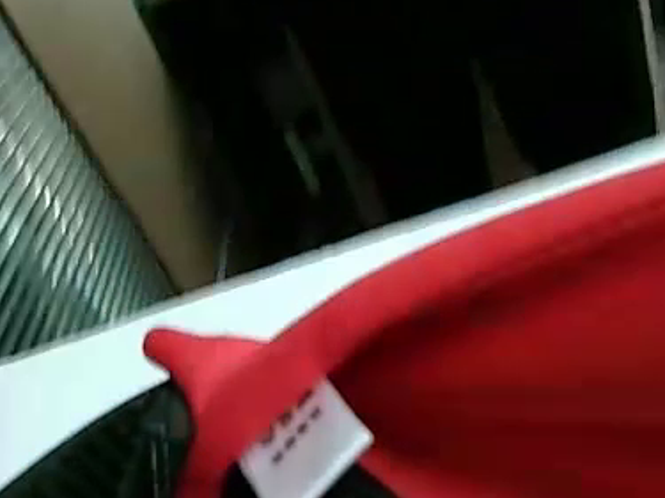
Based on this photo, what's the distance between the surface at (x=61, y=48) and the surface at (x=254, y=376), in m? Reply in plain English. -> The distance separating the surface at (x=61, y=48) and the surface at (x=254, y=376) is roughly 1.351m.
Say how far the small white label at (x=298, y=447) is from the surface at (x=109, y=474). Report lengths in m. Reply in plain English. -> The straight-line distance between the small white label at (x=298, y=447) and the surface at (x=109, y=474) is 0.026m.
What's the camera's distance to the small white label at (x=298, y=447), in m? Reply in plain English. -> The small white label at (x=298, y=447) sits 0.109m from the camera.
How much distance separates the camera from the surface at (x=107, y=396), in m? Reply in plain English. -> In camera coordinates, the surface at (x=107, y=396) has a depth of 0.562m.
